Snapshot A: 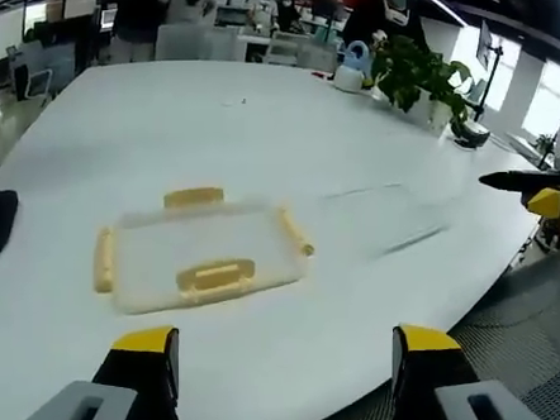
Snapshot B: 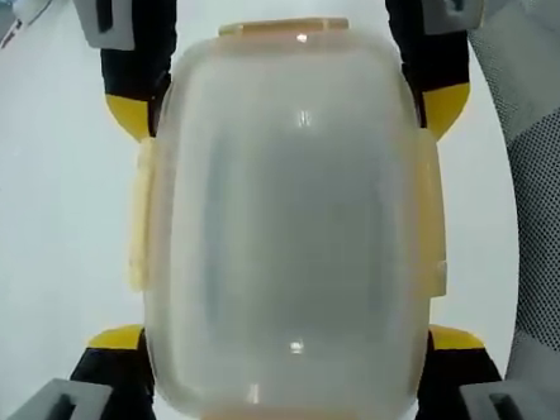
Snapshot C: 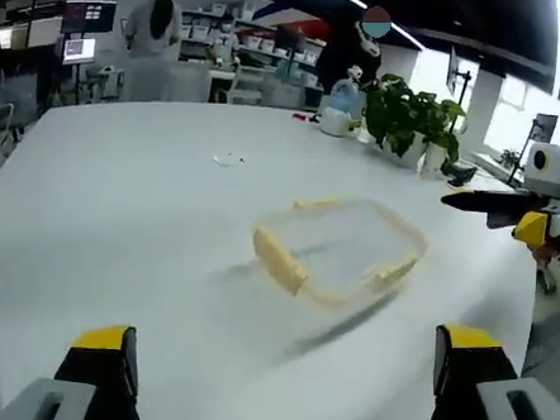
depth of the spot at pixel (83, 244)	9.3 inches
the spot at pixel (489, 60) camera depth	137.3 inches
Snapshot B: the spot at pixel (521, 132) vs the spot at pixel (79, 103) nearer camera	the spot at pixel (521, 132)
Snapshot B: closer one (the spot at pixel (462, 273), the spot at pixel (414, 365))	the spot at pixel (414, 365)
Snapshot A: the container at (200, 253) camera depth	9.3 inches
